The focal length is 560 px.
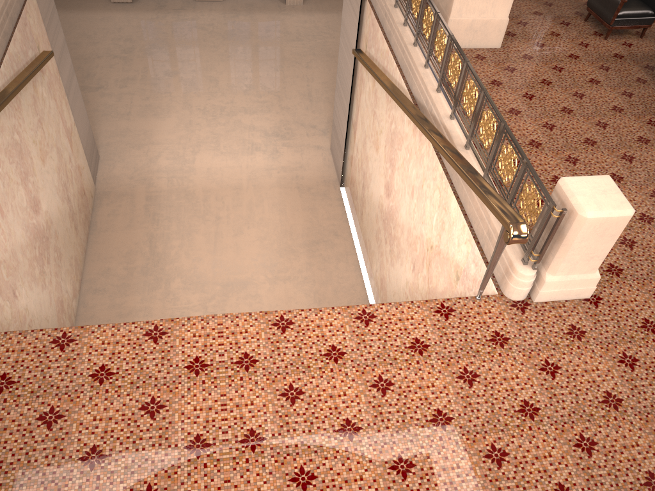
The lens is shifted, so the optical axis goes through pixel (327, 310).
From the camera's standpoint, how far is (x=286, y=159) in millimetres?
9735

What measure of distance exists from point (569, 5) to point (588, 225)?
5.38 meters

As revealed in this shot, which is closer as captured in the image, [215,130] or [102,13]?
[215,130]

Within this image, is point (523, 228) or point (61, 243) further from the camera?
point (61, 243)

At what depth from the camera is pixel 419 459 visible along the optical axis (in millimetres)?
3235

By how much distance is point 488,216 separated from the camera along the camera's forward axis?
4261mm

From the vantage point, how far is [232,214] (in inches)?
345

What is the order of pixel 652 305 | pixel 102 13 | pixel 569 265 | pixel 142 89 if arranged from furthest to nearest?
pixel 102 13, pixel 142 89, pixel 652 305, pixel 569 265

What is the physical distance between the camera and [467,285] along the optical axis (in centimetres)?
461

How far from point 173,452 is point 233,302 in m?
4.63

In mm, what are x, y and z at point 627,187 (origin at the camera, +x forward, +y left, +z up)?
(4995, -2656, 1092)

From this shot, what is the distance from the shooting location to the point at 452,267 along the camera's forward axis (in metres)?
4.91

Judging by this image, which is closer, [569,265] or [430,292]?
[569,265]

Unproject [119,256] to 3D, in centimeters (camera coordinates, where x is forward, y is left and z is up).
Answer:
(806, 297, 77)

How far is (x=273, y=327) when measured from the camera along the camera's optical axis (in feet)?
12.3

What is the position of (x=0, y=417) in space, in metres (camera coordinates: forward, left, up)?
(3.22, 1.86, -0.61)

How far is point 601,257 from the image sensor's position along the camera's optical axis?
12.5 feet

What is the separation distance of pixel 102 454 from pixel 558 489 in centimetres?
256

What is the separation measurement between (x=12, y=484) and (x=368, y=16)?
21.4 feet

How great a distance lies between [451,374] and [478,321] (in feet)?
1.67

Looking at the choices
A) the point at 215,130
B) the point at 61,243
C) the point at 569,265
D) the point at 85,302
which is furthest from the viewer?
the point at 215,130

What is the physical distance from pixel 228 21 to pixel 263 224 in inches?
265

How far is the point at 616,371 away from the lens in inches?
147
